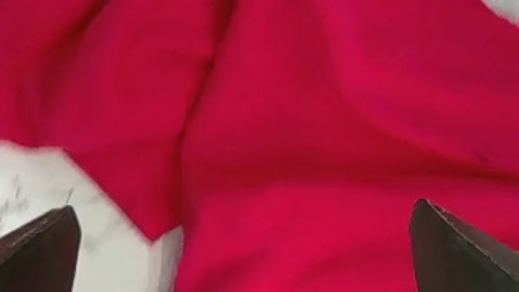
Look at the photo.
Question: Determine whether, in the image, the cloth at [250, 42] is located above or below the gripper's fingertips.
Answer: above

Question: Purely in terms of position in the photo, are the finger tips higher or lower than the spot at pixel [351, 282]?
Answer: higher

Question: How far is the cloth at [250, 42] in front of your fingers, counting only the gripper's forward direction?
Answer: 175 mm

